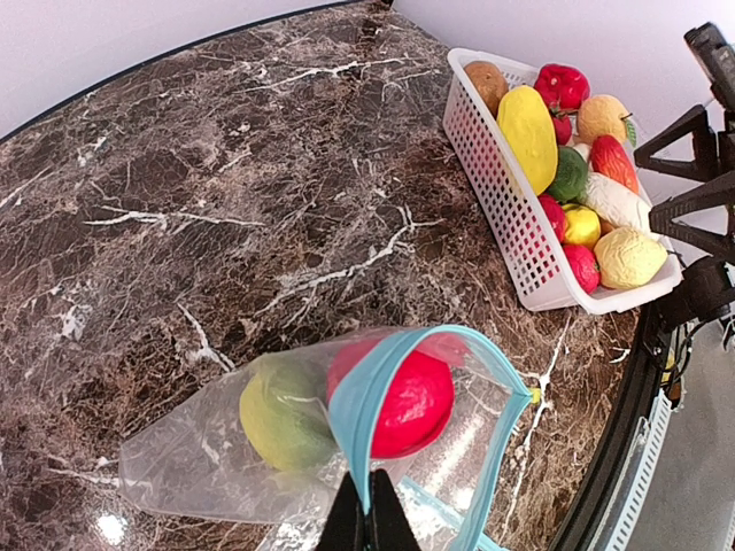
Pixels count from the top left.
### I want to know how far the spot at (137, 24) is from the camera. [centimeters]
36.2 centimeters from the camera.

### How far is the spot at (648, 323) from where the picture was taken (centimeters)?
Looks like 46.8 centimeters.

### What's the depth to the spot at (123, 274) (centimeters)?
It's about 29.0 centimeters away.

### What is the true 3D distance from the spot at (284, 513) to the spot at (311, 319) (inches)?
Roughly 6.3 inches in a straight line.

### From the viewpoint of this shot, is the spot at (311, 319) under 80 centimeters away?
yes

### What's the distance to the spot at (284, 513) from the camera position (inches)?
About 9.8 inches.

